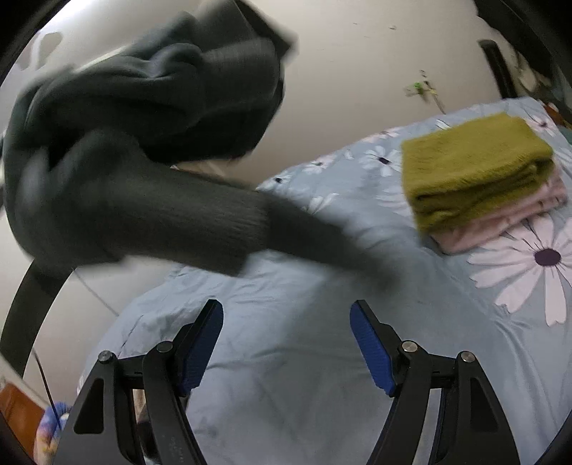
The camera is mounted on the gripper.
the spot at x=418, y=126 camera depth	555 mm
spatial distance the spot at x=440, y=233 to the blue floral bedspread at pixel x=304, y=376	261 mm
distance from camera to the blue floral bedspread at pixel x=304, y=376	224 mm
